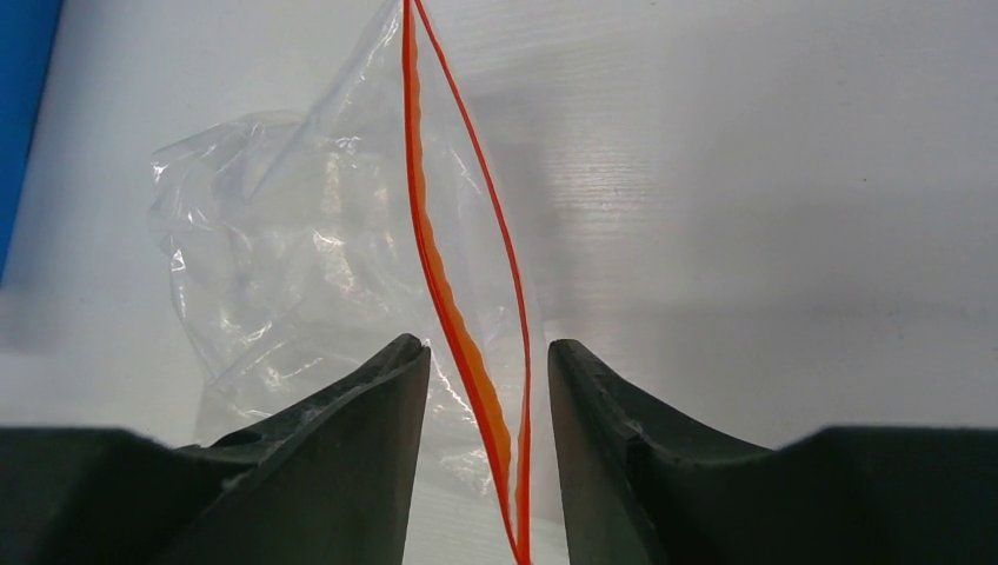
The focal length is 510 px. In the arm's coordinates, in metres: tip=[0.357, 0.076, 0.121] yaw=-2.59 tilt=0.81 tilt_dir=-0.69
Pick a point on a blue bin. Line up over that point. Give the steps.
Blue bin: at (30, 44)
Where the gripper would land: (562, 290)
Error right in the picture ~ -0.351 m
Error up in the picture ~ 0.148 m
Picture right, in the arm's axes = (cos(yaw), sin(yaw)) = (cos(-2.59), sin(-2.59)) = (-0.852, -0.524)
Picture up, in the arm's axes = (-sin(yaw), cos(yaw)) = (0.524, -0.852)
Move = error right * picture right + error up * picture up = -0.351 * (-0.852, -0.524) + 0.148 * (0.524, -0.852) = (0.377, 0.058) m
Target = tip + move = (0.357, 0.076) + (0.377, 0.058) = (0.734, 0.134) m
Distance to move = sqrt(0.377**2 + 0.058**2) = 0.381 m
Lined up to begin with (within 0.02 m)? 0.381 >= 0.02, so no
